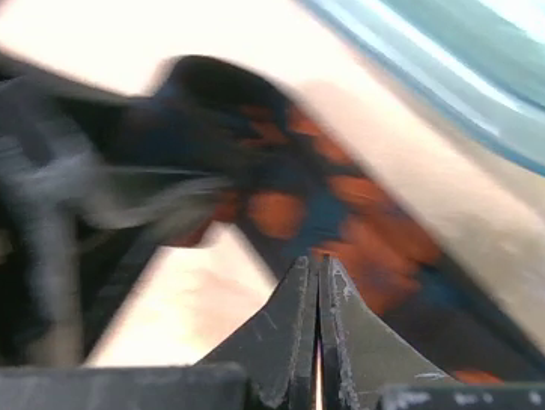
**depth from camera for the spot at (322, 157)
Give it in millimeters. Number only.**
225

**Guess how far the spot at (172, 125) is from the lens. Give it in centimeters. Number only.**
17.7

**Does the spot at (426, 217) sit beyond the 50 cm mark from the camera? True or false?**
false

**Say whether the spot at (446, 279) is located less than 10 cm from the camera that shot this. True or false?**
false

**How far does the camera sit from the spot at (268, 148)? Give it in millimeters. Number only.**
230

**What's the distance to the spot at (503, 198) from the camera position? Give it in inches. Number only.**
7.9

